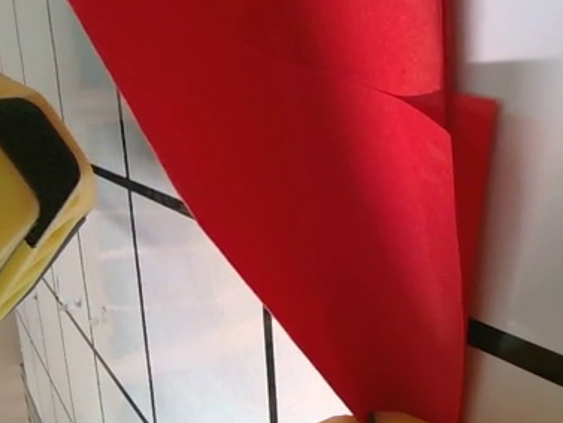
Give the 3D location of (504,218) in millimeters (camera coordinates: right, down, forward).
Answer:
(28, 1, 71)

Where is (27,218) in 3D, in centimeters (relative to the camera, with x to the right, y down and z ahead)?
(-3.7, 0.1, 9.1)

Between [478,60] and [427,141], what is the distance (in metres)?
0.01

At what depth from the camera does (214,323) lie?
0.534 ft

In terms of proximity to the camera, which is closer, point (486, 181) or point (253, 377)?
point (486, 181)

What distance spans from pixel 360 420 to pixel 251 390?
0.07 metres

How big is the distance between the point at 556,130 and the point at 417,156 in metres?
0.02

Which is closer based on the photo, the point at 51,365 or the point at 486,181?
the point at 486,181

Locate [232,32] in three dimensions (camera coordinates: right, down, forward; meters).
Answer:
(-0.007, -0.027, 0.092)

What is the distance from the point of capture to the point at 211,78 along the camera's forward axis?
95mm

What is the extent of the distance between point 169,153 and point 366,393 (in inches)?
2.05

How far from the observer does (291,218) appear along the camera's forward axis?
0.09 m

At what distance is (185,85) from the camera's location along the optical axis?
0.321ft

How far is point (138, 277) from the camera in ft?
0.73

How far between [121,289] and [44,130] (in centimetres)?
15.4

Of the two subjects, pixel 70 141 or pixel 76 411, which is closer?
pixel 70 141

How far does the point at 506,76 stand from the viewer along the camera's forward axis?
0.07m

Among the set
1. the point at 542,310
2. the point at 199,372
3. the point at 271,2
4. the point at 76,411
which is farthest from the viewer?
the point at 76,411

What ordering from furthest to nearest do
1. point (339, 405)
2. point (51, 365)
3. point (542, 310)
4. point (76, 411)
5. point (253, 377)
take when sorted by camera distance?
point (51, 365)
point (76, 411)
point (253, 377)
point (339, 405)
point (542, 310)

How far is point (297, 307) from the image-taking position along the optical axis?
0.09 m

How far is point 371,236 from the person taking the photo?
3.26 inches

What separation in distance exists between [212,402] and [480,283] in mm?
118

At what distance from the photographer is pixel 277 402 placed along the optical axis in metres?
0.14
